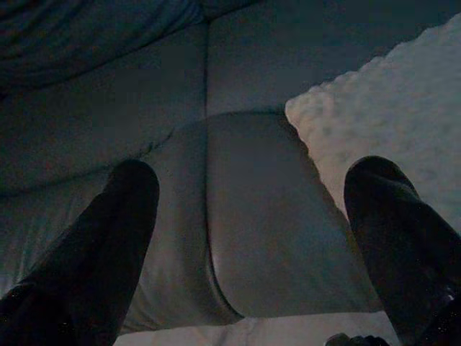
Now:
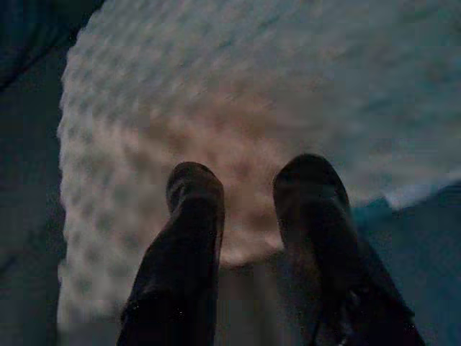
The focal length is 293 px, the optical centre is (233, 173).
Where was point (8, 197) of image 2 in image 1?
[146, 97]
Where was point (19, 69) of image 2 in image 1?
[162, 19]
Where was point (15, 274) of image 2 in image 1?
[154, 141]
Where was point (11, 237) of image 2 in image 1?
[150, 120]
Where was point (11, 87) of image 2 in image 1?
[151, 30]
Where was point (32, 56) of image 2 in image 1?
[174, 12]
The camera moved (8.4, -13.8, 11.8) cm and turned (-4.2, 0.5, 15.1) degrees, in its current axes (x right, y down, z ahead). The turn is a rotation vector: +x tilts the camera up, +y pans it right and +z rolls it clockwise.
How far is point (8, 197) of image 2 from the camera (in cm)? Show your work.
Same point in image 1: (146, 97)
Lens distortion: small
Without the rotation = (146, 97) rotated by (4.2, -0.5, -15.1) degrees = (122, 100)
Parallax in x = 122 - 8 = 114 px
Pixels from centre = 122 - 233 = -111 px
Depth = (focal length · move right - pixels from centre · move ahead) / parallax = (293 · 8.4 - (-111) · 11.8) / 114 = (2461.2 - (-1309.8)) / 114 = 3771 / 114 = 33.1 cm
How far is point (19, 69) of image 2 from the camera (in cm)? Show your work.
Same point in image 1: (162, 19)
Lens distortion: small
Without the rotation = (162, 19) rotated by (4.2, -0.5, -15.1) degrees = (114, 16)
Parallax in x = 114 - 19 = 95 px
Pixels from centre = 114 - 233 = -119 px
Depth = (focal length · move right - pixels from centre · move ahead) / parallax = (293 · 8.4 - (-119) · 11.8) / 95 = (2461.2 - (-1404.2)) / 95 = 3865.4 / 95 = 40.7 cm
